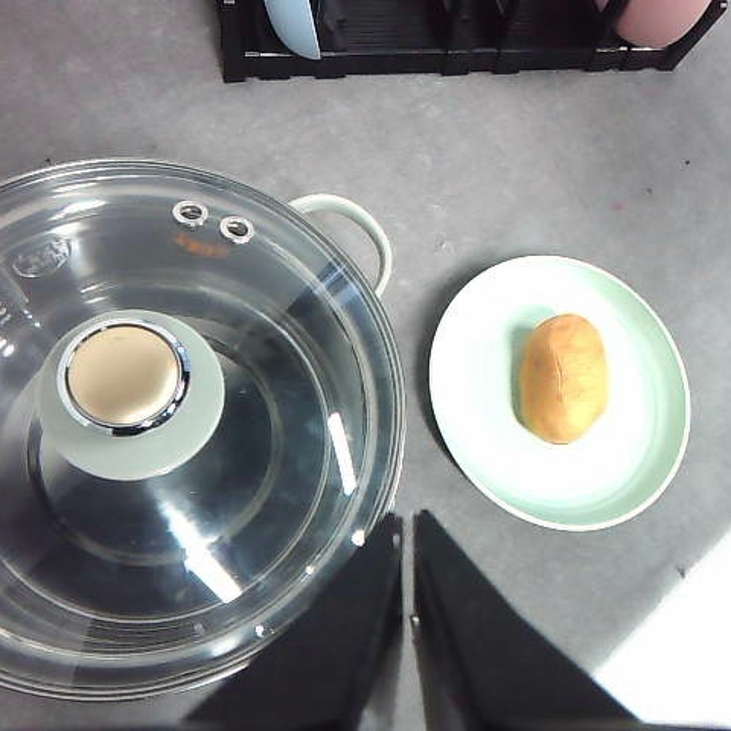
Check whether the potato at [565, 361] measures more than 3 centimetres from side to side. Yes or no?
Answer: yes
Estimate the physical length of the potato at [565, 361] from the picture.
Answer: around 9.0 centimetres
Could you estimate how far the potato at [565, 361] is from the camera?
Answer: around 47.2 centimetres
